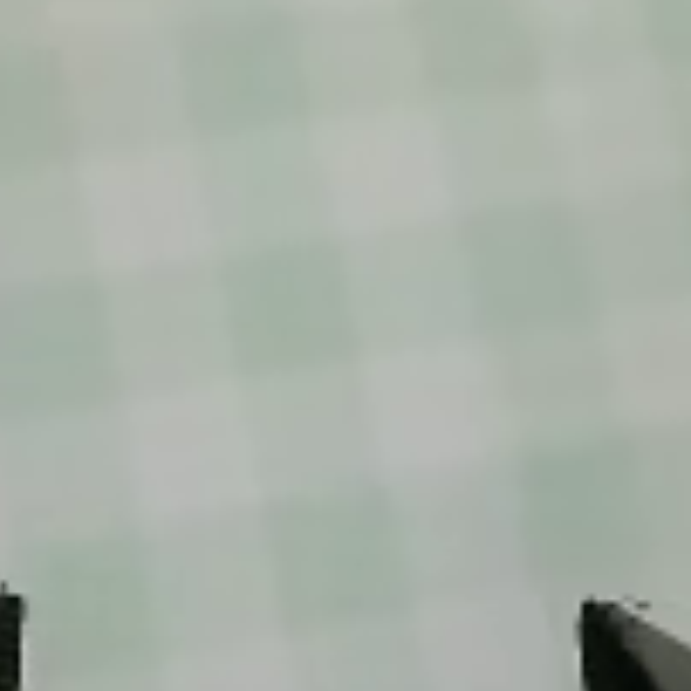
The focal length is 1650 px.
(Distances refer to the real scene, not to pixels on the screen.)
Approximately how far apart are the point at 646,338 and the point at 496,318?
49 mm

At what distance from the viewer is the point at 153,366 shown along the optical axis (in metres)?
0.512

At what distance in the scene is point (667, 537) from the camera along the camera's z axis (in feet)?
1.686

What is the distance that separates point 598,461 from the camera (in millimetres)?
518

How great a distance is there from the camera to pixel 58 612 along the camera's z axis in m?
0.490

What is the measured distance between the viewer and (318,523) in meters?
0.504

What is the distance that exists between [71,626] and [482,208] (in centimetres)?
18.6

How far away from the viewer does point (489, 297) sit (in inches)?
20.79

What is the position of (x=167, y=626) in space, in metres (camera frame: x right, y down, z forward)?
(-0.054, 0.085, 0.492)

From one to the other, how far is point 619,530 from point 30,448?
0.184 meters

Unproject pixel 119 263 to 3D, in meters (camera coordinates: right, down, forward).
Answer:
(-0.071, -0.026, 0.518)

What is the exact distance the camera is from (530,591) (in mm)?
505

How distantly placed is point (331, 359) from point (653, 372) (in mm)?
103

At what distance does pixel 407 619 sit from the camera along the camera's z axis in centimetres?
49.9

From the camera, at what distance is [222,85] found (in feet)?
1.757

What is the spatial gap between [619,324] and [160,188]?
0.153 m

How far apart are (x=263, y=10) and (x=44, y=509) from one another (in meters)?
0.178

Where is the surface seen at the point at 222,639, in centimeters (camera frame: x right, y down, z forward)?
(-3.7, 8.9, 49.2)
